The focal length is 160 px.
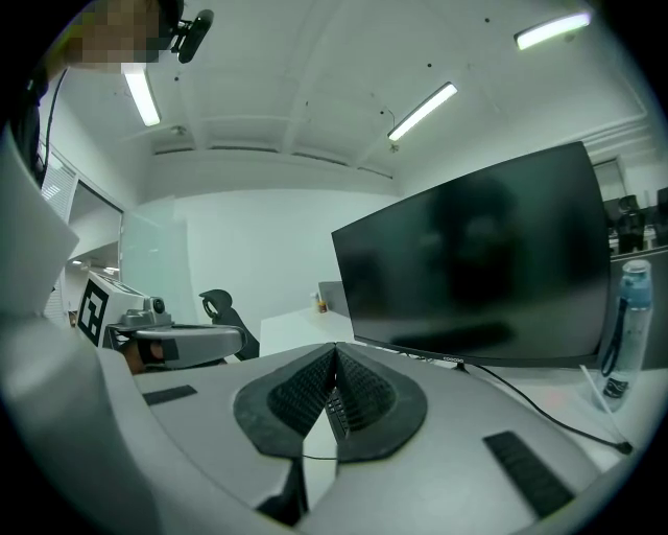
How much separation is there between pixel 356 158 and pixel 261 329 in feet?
12.152

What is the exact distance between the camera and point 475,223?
0.687 feet

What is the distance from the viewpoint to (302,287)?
7.474 ft

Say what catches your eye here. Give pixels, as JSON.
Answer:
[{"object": "water bottle", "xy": [623, 330]}]

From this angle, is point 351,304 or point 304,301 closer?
point 351,304

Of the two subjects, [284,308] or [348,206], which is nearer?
[284,308]

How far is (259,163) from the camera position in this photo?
2314mm

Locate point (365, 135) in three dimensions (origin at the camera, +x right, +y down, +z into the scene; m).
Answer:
(0.601, -2.562, 2.563)

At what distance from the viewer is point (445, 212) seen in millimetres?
245

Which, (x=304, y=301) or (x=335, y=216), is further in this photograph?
(x=335, y=216)

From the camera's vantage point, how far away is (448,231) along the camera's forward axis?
24.7cm

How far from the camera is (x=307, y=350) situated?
0.306 ft

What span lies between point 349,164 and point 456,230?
12.255 feet

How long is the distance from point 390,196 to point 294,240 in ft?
8.962

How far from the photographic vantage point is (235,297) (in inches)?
72.82

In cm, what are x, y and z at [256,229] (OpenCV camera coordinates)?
(-114.9, -52.3, 212.2)

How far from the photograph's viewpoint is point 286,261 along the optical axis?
224.4 centimetres

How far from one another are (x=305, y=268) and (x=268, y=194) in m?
1.321
